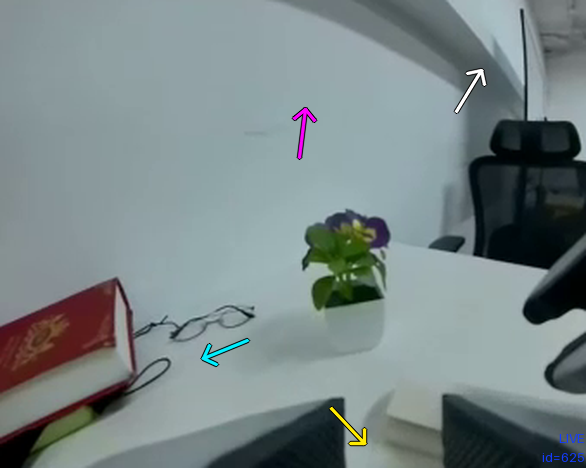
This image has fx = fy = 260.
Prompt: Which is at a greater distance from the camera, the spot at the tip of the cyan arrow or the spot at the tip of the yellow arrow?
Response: spot at the tip of the cyan arrow

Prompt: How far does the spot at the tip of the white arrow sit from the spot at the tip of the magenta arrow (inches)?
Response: 43.4

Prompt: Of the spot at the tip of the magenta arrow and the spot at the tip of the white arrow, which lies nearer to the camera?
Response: spot at the tip of the magenta arrow

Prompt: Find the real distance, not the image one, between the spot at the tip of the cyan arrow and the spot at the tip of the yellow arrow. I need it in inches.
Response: 9.0

